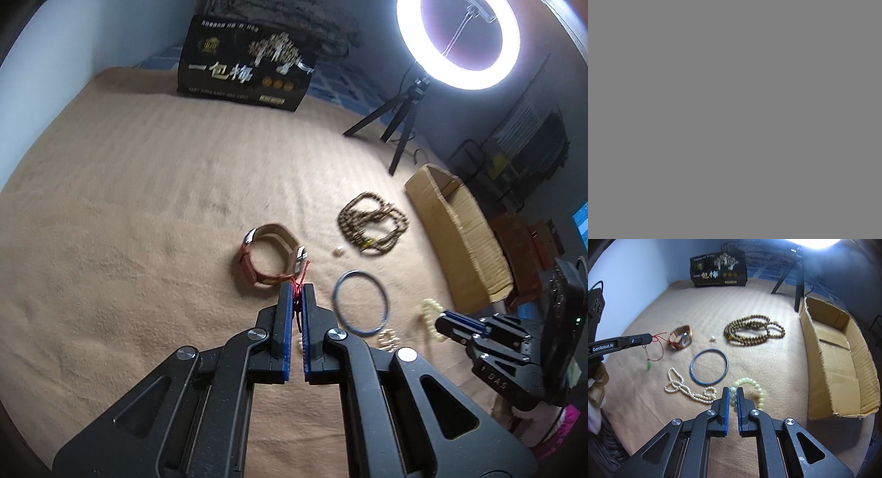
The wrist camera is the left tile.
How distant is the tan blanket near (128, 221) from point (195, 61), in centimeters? Looks like 27.5 centimeters.
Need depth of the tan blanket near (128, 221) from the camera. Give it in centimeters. Maybe 17.0 centimeters.
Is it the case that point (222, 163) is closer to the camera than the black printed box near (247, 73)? Yes.
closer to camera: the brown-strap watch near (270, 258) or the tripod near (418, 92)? The brown-strap watch is nearer the lens.
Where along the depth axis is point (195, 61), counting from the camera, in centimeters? Somewhere near 25.8 centimeters.
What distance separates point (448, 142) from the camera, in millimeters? The depth is 1572 millimeters.
